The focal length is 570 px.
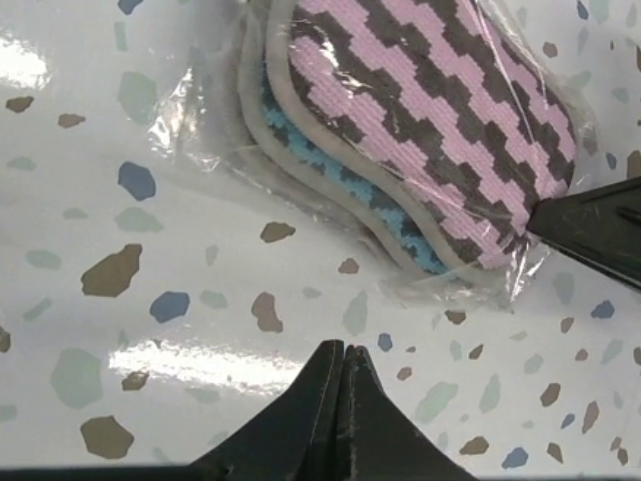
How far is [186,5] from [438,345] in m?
0.19

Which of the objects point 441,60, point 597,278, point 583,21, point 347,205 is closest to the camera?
point 441,60

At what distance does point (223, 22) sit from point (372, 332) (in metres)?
0.15

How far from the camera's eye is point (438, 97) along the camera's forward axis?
0.20 m

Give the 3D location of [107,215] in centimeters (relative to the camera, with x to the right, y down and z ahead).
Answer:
(-8.0, -0.9, 22.5)

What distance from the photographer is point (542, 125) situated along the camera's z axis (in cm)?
22.7

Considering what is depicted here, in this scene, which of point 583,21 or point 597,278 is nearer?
point 583,21

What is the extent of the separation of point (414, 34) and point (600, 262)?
0.12 metres

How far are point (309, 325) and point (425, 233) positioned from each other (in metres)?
0.07

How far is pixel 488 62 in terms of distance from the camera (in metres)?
0.21

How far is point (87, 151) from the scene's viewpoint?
0.22 metres

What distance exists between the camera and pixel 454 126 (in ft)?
0.68

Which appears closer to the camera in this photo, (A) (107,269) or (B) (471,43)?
(B) (471,43)

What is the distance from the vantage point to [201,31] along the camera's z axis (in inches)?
9.09

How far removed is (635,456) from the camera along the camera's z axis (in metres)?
0.35

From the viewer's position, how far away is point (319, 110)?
0.18m

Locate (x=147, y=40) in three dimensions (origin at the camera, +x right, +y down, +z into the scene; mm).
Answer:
(-65, -76, 224)

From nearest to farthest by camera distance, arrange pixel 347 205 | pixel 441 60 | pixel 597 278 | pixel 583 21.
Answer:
pixel 441 60, pixel 347 205, pixel 583 21, pixel 597 278

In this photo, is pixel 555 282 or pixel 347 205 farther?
pixel 555 282

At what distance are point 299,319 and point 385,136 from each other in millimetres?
98

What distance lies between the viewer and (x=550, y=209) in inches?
9.06

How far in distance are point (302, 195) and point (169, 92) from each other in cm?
6.7

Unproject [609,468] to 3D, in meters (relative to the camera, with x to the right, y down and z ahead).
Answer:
(0.184, 0.146, 0.342)
